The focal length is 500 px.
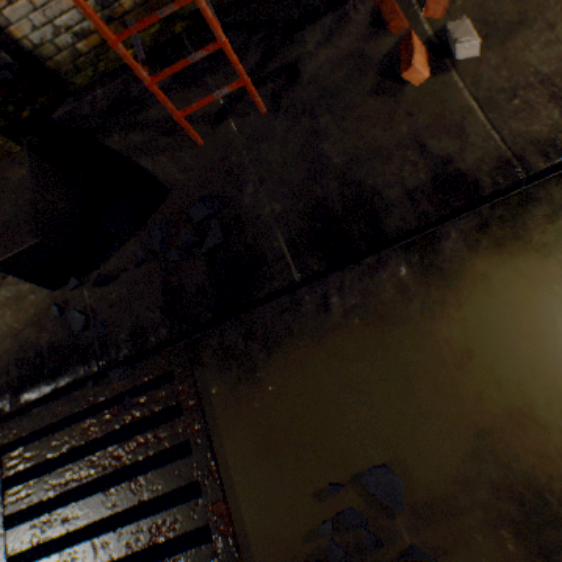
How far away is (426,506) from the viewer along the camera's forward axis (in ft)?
7.98

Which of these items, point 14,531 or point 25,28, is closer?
point 25,28

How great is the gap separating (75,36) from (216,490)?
2.47 m

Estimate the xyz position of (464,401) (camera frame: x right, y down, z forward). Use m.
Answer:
(0.83, 0.52, 2.48)

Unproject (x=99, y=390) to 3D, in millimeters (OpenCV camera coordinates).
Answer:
(-1069, 609, 2996)

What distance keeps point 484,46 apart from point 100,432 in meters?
3.03

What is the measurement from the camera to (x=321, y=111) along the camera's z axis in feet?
9.22

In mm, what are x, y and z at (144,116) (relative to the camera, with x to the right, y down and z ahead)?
(-844, -1023, 2912)

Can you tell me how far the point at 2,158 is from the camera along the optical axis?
2.83 m

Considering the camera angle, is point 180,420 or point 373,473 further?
point 180,420

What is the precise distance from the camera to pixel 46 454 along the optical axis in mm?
3007

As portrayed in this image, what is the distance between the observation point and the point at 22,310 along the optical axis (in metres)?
3.16

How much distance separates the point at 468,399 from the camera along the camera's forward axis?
8.14 ft

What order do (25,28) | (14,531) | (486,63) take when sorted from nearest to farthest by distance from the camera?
(25,28) → (486,63) → (14,531)

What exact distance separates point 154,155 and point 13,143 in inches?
32.1

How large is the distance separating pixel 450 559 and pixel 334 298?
3.97 feet

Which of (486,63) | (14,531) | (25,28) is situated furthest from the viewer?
(14,531)

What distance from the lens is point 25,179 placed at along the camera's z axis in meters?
2.72

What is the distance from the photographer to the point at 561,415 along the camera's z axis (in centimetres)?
237

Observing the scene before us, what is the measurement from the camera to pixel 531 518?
231 cm

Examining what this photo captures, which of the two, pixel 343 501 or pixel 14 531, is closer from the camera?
pixel 343 501

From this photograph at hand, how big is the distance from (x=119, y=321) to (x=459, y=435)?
1.88m

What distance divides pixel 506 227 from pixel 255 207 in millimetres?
1322
